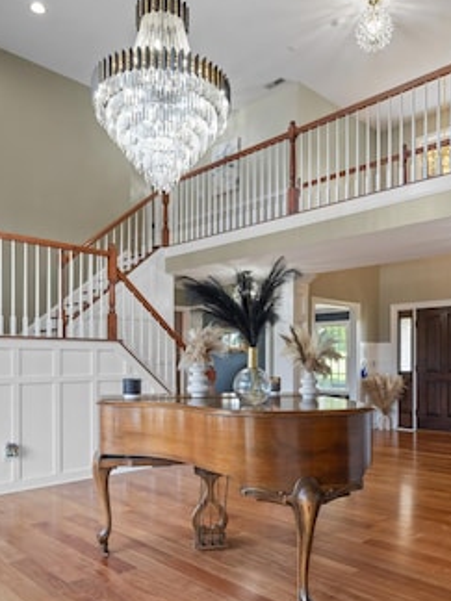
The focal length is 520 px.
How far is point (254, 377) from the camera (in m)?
3.121
